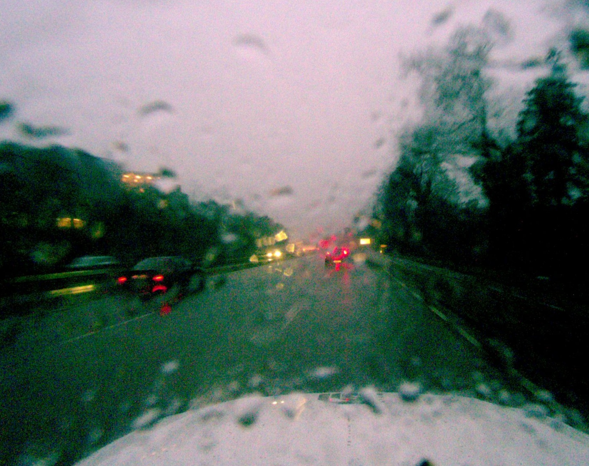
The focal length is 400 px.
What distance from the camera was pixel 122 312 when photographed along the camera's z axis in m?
12.4

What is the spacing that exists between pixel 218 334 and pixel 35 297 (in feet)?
31.2

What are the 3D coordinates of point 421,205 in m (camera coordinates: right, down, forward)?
(20.04, -4.29, 60.15)

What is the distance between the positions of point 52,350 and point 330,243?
66.6ft

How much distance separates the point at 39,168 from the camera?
41433 mm

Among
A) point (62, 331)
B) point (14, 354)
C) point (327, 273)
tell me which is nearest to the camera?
point (14, 354)

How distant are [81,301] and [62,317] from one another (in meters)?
2.54

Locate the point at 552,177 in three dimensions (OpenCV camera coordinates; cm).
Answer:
(2327, -497, 3306)

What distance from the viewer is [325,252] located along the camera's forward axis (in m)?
26.2

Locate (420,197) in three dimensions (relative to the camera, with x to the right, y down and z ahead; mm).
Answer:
(20478, -5626, 61902)

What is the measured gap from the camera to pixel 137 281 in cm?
1258

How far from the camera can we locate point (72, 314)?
12065mm

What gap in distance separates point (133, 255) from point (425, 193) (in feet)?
184

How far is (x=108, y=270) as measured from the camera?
12.5m

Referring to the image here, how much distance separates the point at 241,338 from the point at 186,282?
9.60 metres

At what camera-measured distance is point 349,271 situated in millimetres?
26014

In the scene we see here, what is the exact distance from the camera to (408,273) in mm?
19176

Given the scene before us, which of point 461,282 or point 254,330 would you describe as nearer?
point 254,330

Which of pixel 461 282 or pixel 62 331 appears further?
pixel 461 282

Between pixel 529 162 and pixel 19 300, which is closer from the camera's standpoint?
pixel 19 300

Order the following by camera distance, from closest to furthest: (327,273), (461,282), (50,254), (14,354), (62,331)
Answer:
(14,354) → (62,331) → (461,282) → (327,273) → (50,254)

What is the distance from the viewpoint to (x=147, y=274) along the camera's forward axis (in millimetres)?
12686

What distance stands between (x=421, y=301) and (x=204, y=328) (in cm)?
580
